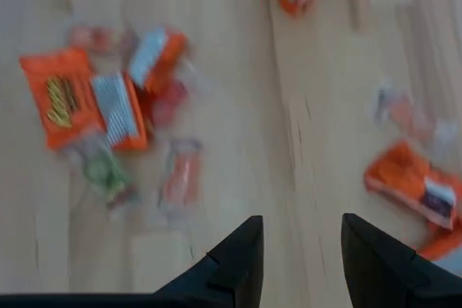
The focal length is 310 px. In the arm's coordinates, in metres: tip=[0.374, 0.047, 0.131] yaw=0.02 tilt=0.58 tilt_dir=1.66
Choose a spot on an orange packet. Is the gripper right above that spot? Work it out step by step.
Orange packet: at (58, 72)
Spot straight below the gripper: (287, 236)
Error right in the image ~ -0.191 m
Error up in the image ~ 0.134 m
Image right, in the arm's axes = (cos(yaw), sin(yaw)) = (cos(0.02), sin(0.02)) = (1.000, 0.020)
Image up, in the arm's axes = (-sin(yaw), cos(yaw)) = (-0.020, 1.000)
Move = error right * image right + error up * image up = -0.191 * (1.000, 0.020) + 0.134 * (-0.020, 1.000) = (-0.194, 0.130) m
New position = tip + move = (0.374, 0.047) + (-0.194, 0.130) = (0.180, 0.177) m
Length of the move = sqrt((-0.194)**2 + 0.130**2) = 0.234 m
Lined up (within 0.02 m)? 0.234 >= 0.02, so no
